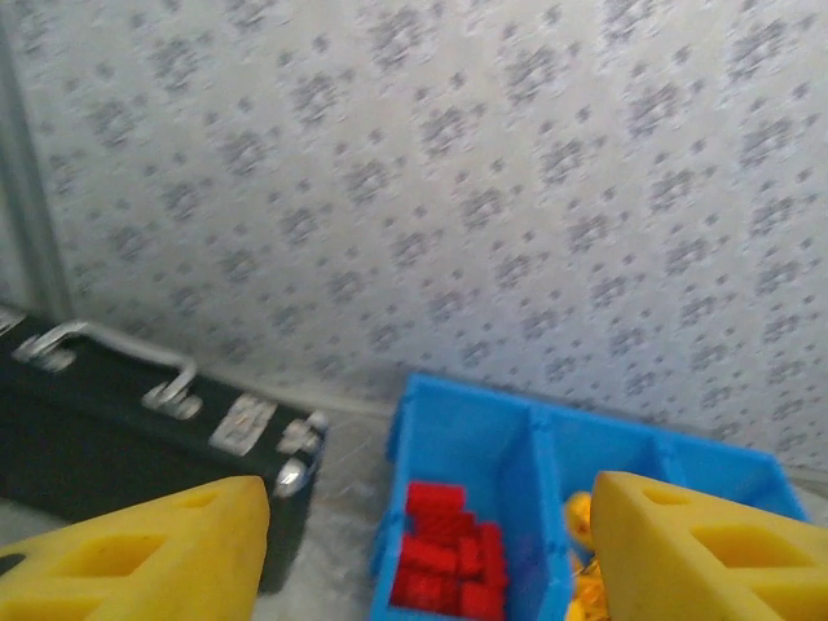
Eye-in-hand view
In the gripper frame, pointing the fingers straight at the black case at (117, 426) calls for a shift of 20.3 centimeters left and 13.9 centimeters down.
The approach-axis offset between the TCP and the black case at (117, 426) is 19.5 centimeters.
